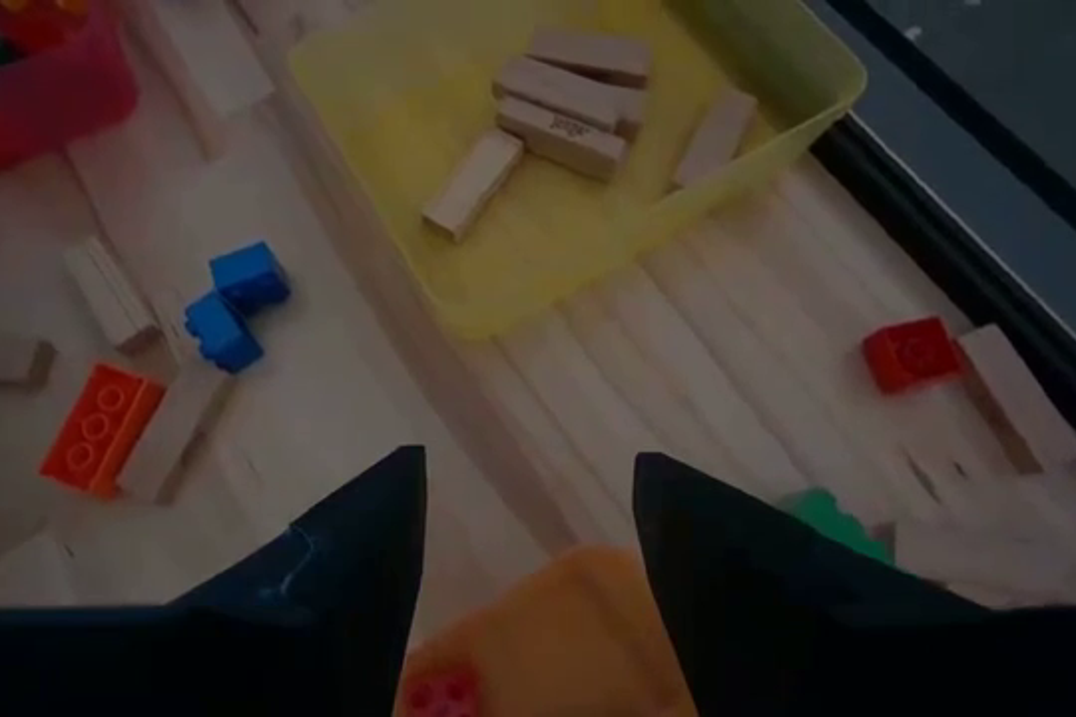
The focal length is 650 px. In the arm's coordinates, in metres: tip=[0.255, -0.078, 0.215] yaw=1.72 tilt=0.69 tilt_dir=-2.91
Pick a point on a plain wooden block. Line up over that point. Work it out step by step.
Plain wooden block: pixel (1043, 445)
Spot straight below the gripper: (530, 545)
Error right in the picture ≈ 0.256 m
Error up in the picture ≈ 0.046 m
Picture right, in the arm's axes = (cos(yaw), sin(yaw)) = (cos(1.72), sin(1.72)) = (-0.149, 0.989)
Picture up, in the arm's axes = (-sin(yaw), cos(yaw)) = (-0.989, -0.149)
Move = error right × picture right + error up × picture up = 0.256 × (-0.149, 0.989) + 0.046 × (-0.989, -0.149) = (-0.084, 0.246) m
New position = tip + move = (0.255, -0.078) + (-0.084, 0.246) = (0.171, 0.168) m
Distance to move = √((-0.084)² + 0.246²) = 0.260 m
Lined up already (within 0.02 m)? 0.260 ≥ 0.02, so no
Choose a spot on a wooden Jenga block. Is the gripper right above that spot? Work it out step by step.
Wooden Jenga block: pixel (610, 58)
Spot straight below the gripper: (530, 545)
Error right in the picture ≈ 0.056 m
Error up in the picture ≈ 0.287 m
Picture right, in the arm's axes = (cos(yaw), sin(yaw)) = (cos(1.72), sin(1.72)) = (-0.149, 0.989)
Picture up, in the arm's axes = (-sin(yaw), cos(yaw)) = (-0.989, -0.149)
Move = error right × picture right + error up × picture up = 0.056 × (-0.149, 0.989) + 0.287 × (-0.989, -0.149) = (-0.292, 0.013) m
New position = tip + move = (0.255, -0.078) + (-0.292, 0.013) = (-0.037, -0.065) m
Distance to move = √((-0.292)² + 0.013²) = 0.292 m
Lined up (within 0.02 m)? 0.292 ≥ 0.02, so no
